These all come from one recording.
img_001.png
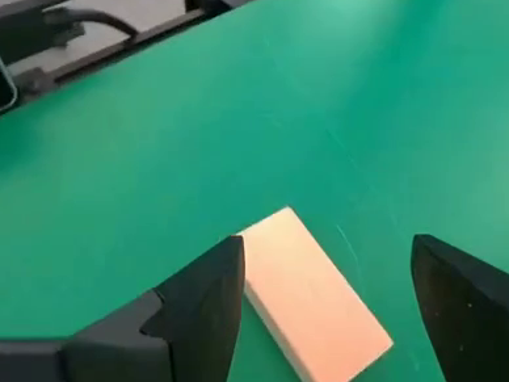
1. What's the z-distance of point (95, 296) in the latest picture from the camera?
Around 0.16 m.
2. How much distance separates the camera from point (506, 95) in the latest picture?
Around 0.24 m.
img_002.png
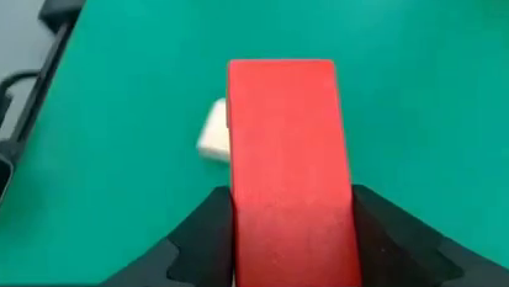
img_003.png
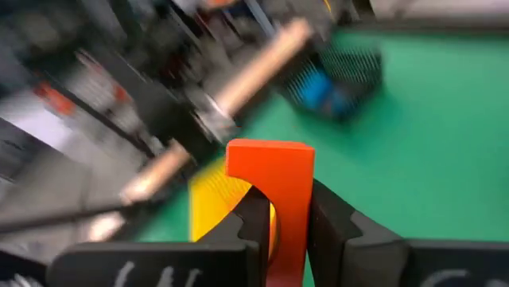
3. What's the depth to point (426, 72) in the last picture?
Around 0.33 m.
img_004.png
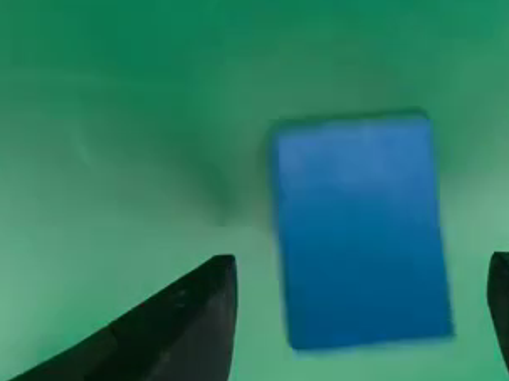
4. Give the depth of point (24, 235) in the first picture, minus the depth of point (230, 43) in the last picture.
0.08 m.
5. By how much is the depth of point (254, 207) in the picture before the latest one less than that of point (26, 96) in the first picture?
0.13 m.
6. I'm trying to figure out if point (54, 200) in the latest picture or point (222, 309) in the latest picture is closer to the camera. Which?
Point (222, 309) in the latest picture.
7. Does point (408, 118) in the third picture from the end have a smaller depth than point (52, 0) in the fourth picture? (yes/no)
No.
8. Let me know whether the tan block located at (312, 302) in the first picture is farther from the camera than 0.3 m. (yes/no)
No.
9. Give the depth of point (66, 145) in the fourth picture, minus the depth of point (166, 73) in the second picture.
-0.15 m.
